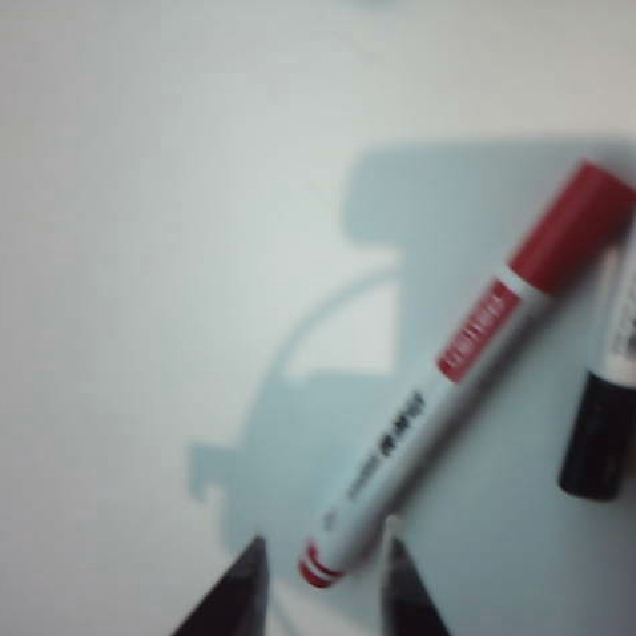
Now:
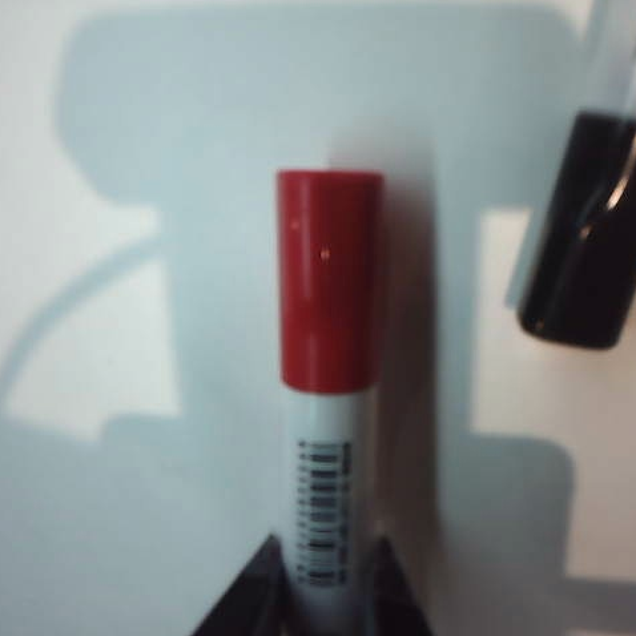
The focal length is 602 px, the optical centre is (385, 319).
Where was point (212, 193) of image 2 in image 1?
[394, 392]
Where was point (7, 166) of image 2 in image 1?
[288, 370]
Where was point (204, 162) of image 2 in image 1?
[391, 376]
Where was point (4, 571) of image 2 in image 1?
hidden
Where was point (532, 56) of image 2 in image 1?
[570, 336]
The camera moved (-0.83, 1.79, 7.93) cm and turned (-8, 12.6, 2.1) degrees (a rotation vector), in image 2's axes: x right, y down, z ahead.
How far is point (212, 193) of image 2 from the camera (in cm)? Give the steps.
Match in image 1: (394, 392)
Lens distortion: small
Corrected for the turn = (394, 392) rotated by (8, -12.6, -2.1) degrees = (261, 310)
Shift in y = 310 - 193 = 117 px
Pixels from centre = 310 - 319 = -9 px
Depth = (focal length * move down - pixels from centre * move ahead) / shift = (602 * 1.79 - (-9) * 7.93) / 117 = (1077.58 - (-71.37)) / 117 = 1148.95 / 117 = 9.8 cm
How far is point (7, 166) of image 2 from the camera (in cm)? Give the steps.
Match in image 1: (288, 370)
Lens distortion: small
Corrected for the turn = (288, 370) rotated by (8, -12.6, -2.1) degrees = (146, 292)
Shift in x = 146 - 7 = 139 px
Pixels from centre = 146 - 385 = -239 px
Depth = (focal length * move right - pixels from centre * move ahead) / shift = (602 * (-0.83) - (-239) * 7.93) / 139 = (-499.66 - (-1895.27)) / 139 = 1395.61 / 139 = 10.0 cm
